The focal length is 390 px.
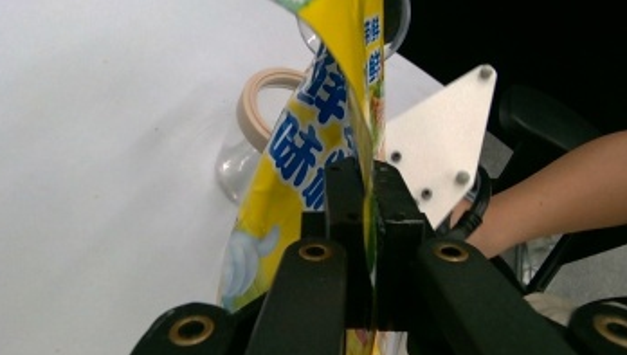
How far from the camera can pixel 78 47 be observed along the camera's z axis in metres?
0.340

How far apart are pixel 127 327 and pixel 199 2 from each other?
341 millimetres

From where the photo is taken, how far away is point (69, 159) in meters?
0.288

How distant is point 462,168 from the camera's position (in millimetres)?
171

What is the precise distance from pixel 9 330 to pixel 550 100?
1.781 ft

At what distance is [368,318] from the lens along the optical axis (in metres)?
0.084

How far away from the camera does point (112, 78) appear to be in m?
0.338

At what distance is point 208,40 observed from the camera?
0.408m

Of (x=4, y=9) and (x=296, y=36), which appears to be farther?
(x=296, y=36)

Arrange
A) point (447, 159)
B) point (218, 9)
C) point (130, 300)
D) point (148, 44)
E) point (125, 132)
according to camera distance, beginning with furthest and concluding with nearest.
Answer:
point (218, 9) → point (148, 44) → point (125, 132) → point (130, 300) → point (447, 159)

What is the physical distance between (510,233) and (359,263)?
26.0 centimetres

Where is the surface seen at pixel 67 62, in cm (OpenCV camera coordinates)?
(-20.6, -9.7, 32.8)

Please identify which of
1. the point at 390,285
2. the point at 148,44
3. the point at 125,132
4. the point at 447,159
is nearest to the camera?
the point at 390,285

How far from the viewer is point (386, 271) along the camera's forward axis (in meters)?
0.081

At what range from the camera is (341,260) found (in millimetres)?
72

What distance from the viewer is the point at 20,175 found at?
268mm

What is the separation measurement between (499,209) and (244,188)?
20.8 centimetres

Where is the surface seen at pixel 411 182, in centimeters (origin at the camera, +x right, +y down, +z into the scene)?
(4.4, 0.2, 17.4)

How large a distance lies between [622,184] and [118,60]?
441mm

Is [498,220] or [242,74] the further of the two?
[242,74]

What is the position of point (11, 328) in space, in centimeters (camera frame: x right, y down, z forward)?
(-17.5, 8.8, 22.4)

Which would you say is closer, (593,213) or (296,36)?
(593,213)
